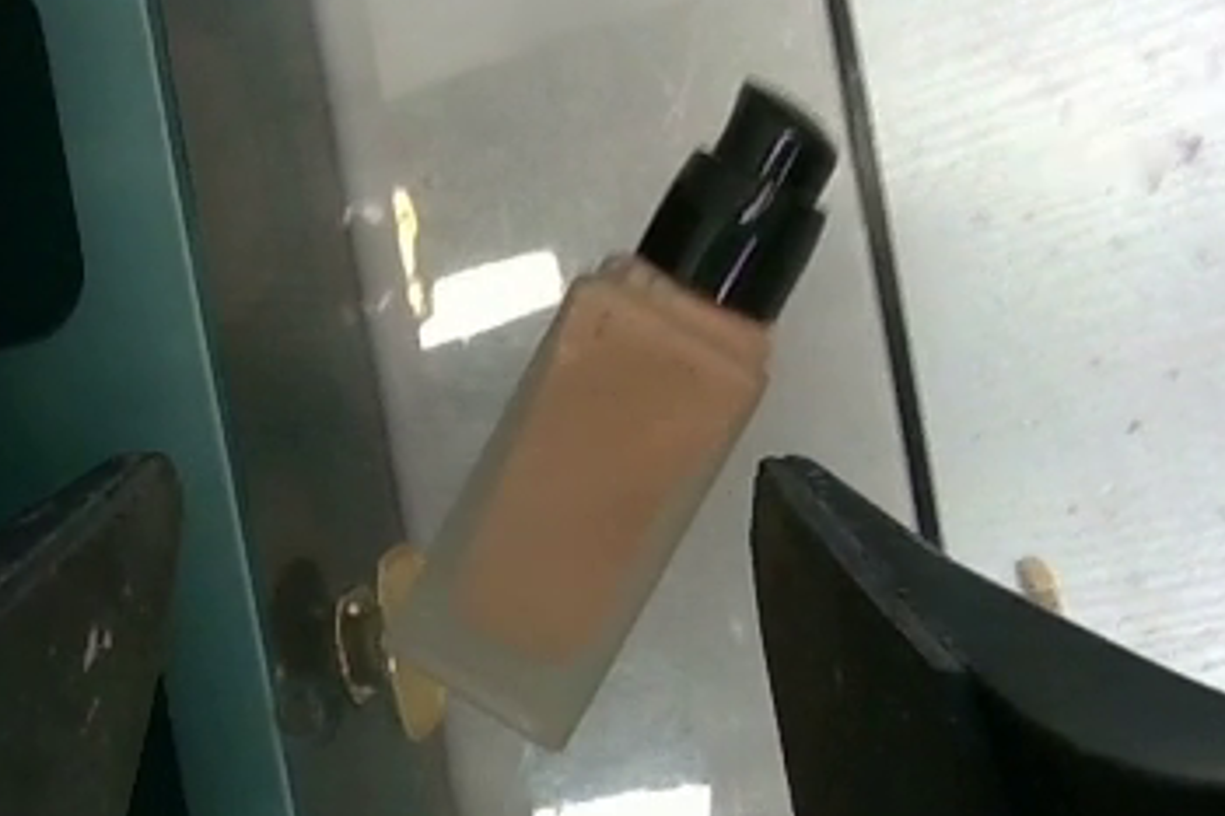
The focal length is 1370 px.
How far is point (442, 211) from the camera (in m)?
0.317
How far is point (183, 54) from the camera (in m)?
0.248
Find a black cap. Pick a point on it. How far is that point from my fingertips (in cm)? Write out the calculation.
Where the fingertips would meet: pixel (459, 478), depth ~ 14.9 cm
Black cap: pixel (733, 236), depth ~ 19.2 cm
Forward = object depth - fingertip depth = 19.2 - 14.9 = 4.3 cm
Right of the fingertips ~ 3.7 cm
Down from the fingertips ~ -2.9 cm
Distance = sqrt(forward**2 + right**2 + down**2) = sqrt(4.3**2 + 3.7**2 + (-2.9)**2) = 6.4 cm
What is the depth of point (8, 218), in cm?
24.7
